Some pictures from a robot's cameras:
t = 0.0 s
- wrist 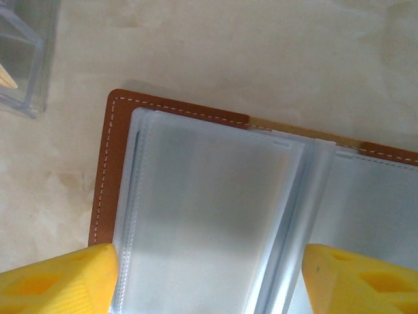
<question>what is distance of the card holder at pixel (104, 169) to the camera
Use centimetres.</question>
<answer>10.9 cm</answer>
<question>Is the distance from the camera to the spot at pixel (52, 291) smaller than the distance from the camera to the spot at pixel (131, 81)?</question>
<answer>Yes</answer>
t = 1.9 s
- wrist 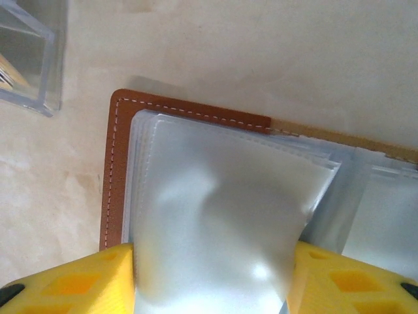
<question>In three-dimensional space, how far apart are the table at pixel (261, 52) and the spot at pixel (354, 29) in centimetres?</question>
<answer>2.7 cm</answer>
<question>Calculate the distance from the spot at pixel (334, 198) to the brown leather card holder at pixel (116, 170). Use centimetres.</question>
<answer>8.2 cm</answer>
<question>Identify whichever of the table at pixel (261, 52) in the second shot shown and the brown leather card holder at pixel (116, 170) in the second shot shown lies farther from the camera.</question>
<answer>The brown leather card holder</answer>
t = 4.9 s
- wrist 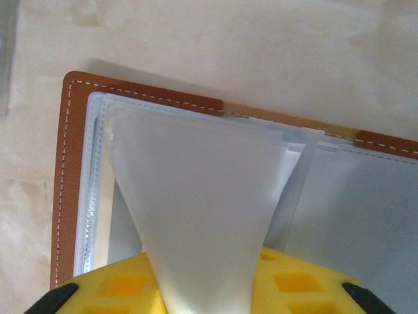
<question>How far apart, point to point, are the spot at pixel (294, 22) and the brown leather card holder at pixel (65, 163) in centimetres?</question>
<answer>9.5 cm</answer>
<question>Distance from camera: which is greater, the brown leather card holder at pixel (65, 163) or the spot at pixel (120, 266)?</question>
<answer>The brown leather card holder at pixel (65, 163)</answer>
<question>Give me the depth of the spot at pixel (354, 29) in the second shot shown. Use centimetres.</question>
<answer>7.4 cm</answer>
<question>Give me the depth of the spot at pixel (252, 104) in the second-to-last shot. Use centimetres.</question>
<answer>8.8 cm</answer>
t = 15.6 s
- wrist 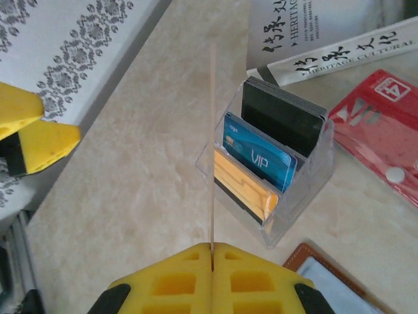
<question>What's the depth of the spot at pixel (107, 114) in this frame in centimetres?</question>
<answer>51.3 cm</answer>
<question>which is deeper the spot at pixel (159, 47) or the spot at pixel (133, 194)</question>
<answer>The spot at pixel (159, 47)</answer>
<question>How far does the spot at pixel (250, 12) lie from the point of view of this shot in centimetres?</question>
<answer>31.7 cm</answer>
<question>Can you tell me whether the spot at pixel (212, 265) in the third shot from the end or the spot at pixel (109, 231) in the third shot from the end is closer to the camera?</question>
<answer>The spot at pixel (212, 265) in the third shot from the end</answer>
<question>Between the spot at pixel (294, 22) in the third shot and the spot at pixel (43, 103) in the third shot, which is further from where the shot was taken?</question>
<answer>The spot at pixel (43, 103) in the third shot</answer>
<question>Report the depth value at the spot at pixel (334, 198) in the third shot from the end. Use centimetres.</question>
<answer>7.9 cm</answer>
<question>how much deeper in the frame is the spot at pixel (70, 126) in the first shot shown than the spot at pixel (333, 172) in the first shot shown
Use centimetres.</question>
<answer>2.1 cm</answer>
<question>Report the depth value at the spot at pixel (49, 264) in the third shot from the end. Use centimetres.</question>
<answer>13.7 cm</answer>
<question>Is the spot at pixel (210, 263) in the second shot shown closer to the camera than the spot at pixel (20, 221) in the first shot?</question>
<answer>Yes</answer>
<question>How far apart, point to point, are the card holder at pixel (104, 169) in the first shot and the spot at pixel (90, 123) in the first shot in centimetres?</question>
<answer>2.3 cm</answer>
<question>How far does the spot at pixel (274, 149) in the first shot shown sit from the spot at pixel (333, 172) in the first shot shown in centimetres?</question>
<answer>2.4 cm</answer>
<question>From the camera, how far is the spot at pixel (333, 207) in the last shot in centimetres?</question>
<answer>22.8 cm</answer>
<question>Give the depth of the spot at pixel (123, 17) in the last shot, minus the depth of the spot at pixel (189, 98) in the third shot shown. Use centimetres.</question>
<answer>44.9 cm</answer>
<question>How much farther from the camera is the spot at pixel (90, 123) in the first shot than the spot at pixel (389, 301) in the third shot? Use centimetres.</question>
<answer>2.9 cm</answer>
